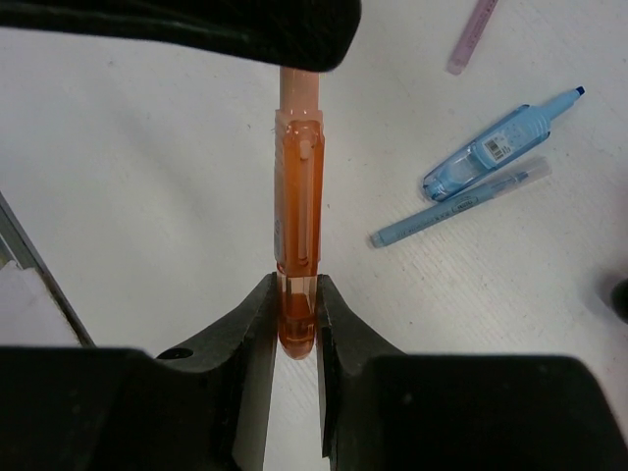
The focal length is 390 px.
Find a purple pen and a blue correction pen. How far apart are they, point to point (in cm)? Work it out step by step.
Purple pen: at (481, 15), depth ≈ 24.9 cm
Blue correction pen: at (524, 128), depth ≈ 23.8 cm
Offset across the image ≈ 8.1 cm
Depth offset = 24.9 − 23.8 = 1.1 cm
Total distance = √(offset across the image² + depth offset²) = √(8.1² + 1.1²) = 8.2 cm
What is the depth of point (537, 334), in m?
0.24
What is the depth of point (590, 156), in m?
0.24
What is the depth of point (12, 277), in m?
0.30
